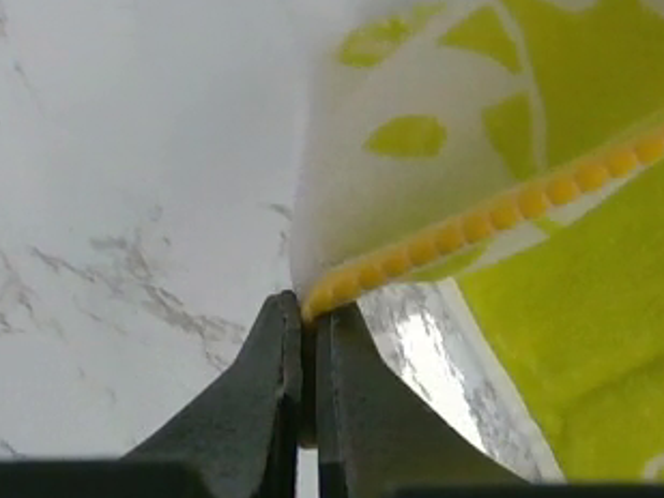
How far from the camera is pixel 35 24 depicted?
328mm

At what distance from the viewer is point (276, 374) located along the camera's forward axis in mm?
105

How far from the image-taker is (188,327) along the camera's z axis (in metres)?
0.32

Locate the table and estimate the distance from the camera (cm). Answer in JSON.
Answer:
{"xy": [9, 11], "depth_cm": 33.1}

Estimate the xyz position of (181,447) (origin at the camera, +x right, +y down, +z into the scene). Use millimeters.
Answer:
(-15, 19, 83)

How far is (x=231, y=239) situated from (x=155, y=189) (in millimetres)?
36

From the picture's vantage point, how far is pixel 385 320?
301 millimetres

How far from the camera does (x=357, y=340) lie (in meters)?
0.12

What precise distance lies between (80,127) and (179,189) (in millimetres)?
49

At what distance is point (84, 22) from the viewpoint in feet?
1.06

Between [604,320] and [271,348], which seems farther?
[604,320]

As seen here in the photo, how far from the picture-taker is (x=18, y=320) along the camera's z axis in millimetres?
342

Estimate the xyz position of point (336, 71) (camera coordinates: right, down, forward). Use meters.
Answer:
(0.001, -0.063, 0.296)

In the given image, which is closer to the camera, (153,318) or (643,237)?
(643,237)

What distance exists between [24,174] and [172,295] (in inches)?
3.13

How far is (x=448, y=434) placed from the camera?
0.289ft

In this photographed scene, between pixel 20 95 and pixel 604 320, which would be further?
pixel 20 95

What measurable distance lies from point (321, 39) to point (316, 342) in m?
0.20
